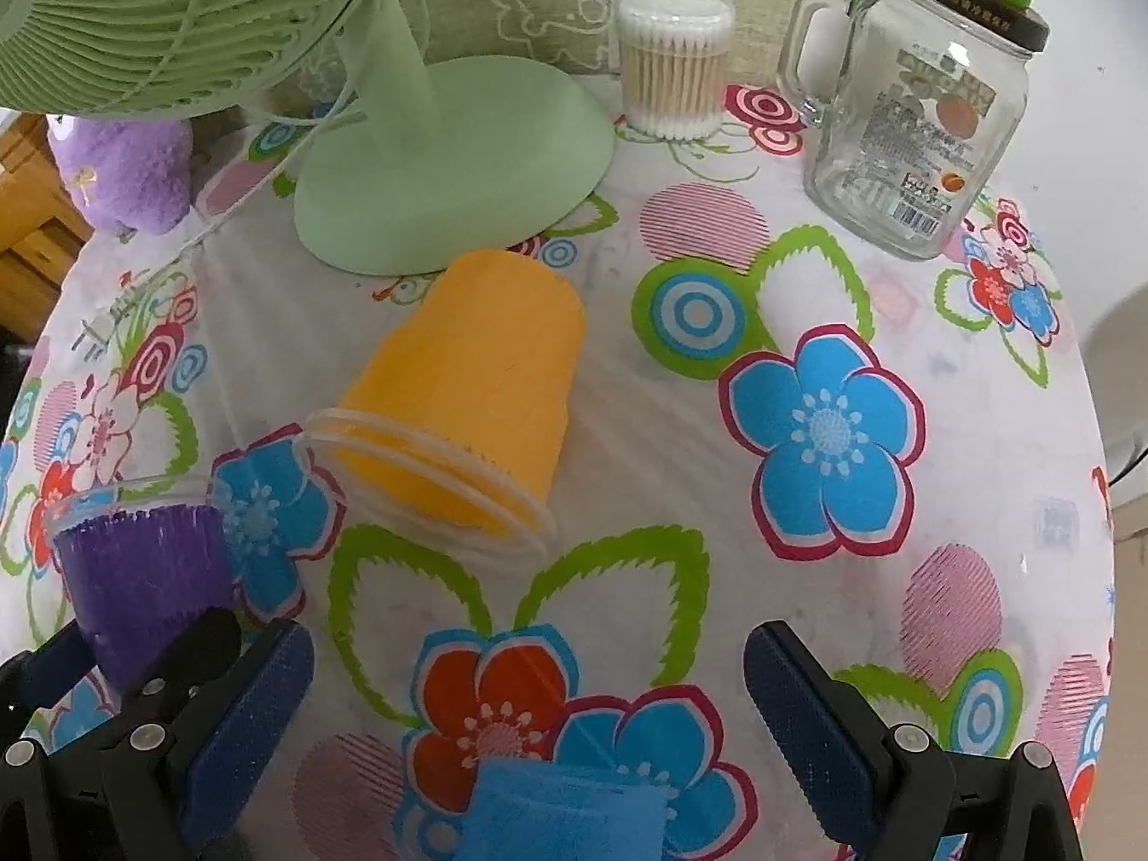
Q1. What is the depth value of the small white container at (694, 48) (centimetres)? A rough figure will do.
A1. ~17 cm

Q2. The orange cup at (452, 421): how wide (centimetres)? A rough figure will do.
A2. ~6 cm

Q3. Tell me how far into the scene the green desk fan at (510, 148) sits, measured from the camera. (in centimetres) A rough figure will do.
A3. ~21 cm

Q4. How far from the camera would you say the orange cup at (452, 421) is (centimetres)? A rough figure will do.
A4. ~12 cm

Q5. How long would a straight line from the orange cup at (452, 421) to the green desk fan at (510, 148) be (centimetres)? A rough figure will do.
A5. ~17 cm

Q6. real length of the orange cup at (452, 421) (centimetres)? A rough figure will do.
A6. ~9 cm

